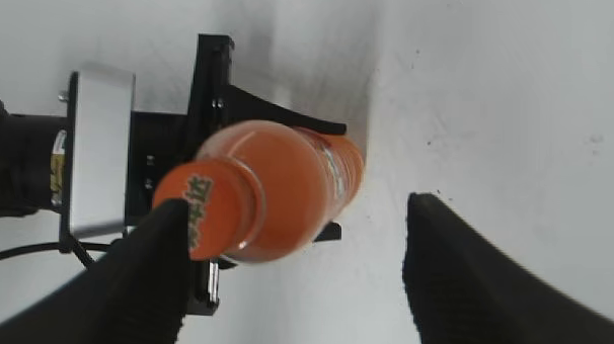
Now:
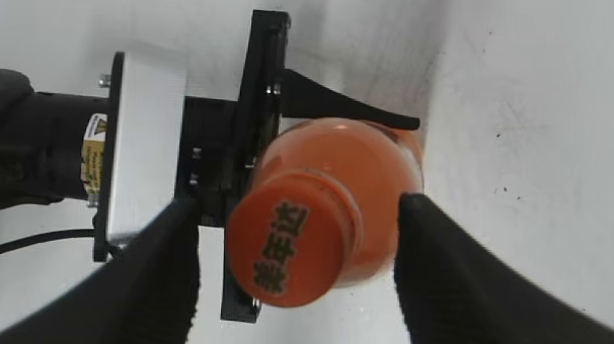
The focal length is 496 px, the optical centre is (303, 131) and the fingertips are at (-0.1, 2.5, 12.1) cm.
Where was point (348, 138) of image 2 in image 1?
[261, 133]
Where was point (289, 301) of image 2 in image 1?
[201, 254]
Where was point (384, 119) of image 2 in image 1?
[315, 126]
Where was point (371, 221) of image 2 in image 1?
[276, 199]
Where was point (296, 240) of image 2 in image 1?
[204, 205]
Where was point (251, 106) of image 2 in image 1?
[199, 119]
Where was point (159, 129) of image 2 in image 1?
[111, 134]
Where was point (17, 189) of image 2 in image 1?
out of view
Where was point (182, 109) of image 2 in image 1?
[130, 119]
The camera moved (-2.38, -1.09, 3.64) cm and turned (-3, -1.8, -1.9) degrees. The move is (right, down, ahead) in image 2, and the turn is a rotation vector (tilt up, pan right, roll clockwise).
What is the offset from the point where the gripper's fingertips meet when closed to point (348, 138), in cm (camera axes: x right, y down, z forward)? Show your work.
In image 1: (261, 133)
Lens distortion: small
Corrected for the turn = (261, 133) rotated by (3, 1.8, 1.9) degrees = (277, 106)
Disparity in x = 277 - 348 = -71 px
Pixels from centre = 277 - 303 = -26 px
Depth = (focal length * move right - pixels from centre * move ahead) / disparity = (496 * (-2.38) - (-26) * 3.64) / (-71) = (-1180.48 - (-94.64)) / (-71) = -1085.84 / (-71) = 15.3 cm
Right of the camera = (x - centre x) * depth / focal length = (348 - 303) * 15.3 / 496 = 1.4 cm
Down from the camera = (y - centre y) * depth / focal length = (138 - 131) * 15.3 / 496 = 0.2 cm
Offset = (right, down, depth) - fingertips = (1.4, 0.2, 15.3) - (-0.1, 2.5, 12.1) = (1.5, -2.3, 3.2) cm
Between the fingers? no
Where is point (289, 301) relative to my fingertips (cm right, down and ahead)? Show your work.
In image 1: (201, 254)
Lens distortion: small
Corrected for the turn = (201, 254) rotated by (3, 1.8, 1.9) degrees = (215, 223)
Disparity in y = 223 - 301 = -78 px
Pixels from centre = 223 - 131 = 92 px
Depth = (focal length * move down - pixels from centre * move ahead) / disparity = (496 * (-1.09) - 92 * 3.64) / (-78) = (-540.64 - 334.88) / (-78) = -875.52 / (-78) = 11.2 cm
Right of the camera = (x - centre x) * depth / focal length = (289 - 303) * 11.2 / 496 = -0.3 cm
Down from the camera = (y - centre y) * depth / focal length = (301 - 131) * 11.2 / 496 = 3.8 cm
Offset = (right, down, depth) - fingertips = (-0.3, 3.8, 11.2) - (-0.1, 2.5, 12.1) = (-0.2, 1.3, -0.9) cm
Between the fingers? yes
